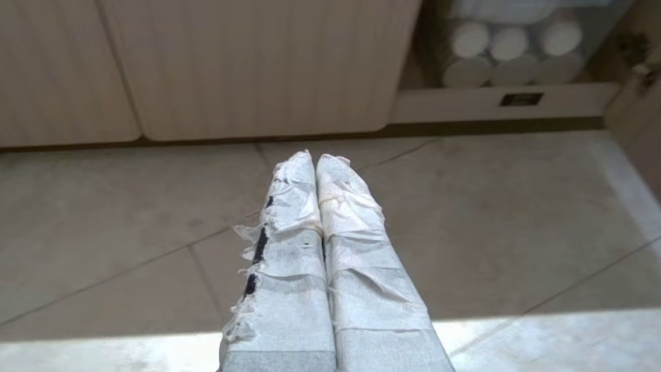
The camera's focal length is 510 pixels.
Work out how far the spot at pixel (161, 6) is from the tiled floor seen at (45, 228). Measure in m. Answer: Roughly 0.426 meters in a straight line.
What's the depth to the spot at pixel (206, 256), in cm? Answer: It's about 80.0 centimeters away.
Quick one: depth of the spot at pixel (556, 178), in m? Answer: Close to 0.958 meters.
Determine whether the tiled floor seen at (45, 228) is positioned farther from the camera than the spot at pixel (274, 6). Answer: Yes.
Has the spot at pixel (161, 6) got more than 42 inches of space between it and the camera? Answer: No.
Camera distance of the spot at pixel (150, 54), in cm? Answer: 70.3 centimeters from the camera.
